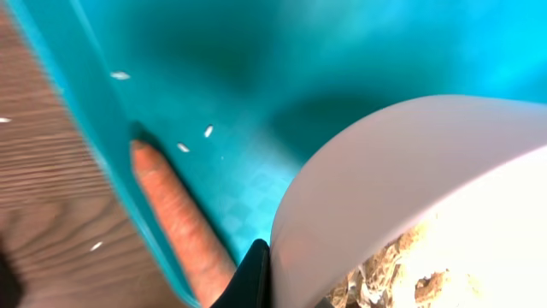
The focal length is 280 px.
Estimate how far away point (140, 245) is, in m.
0.180
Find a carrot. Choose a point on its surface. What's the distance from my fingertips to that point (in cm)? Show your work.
Where the fingertips would meet: pixel (272, 252), depth ≈ 9.5 cm
Carrot: pixel (206, 261), depth ≈ 15.6 cm
Ahead = object depth − fingertip depth = 15.6 − 9.5 = 6.1 cm
Right of the fingertips ≈ -3.8 cm
Down from the fingertips ≈ 2.6 cm
Distance = √(ahead² + right² + down²) = √(6.1² + (-3.8)² + 2.6²) = 7.6 cm
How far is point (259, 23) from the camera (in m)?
0.115
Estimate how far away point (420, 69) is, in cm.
12.9
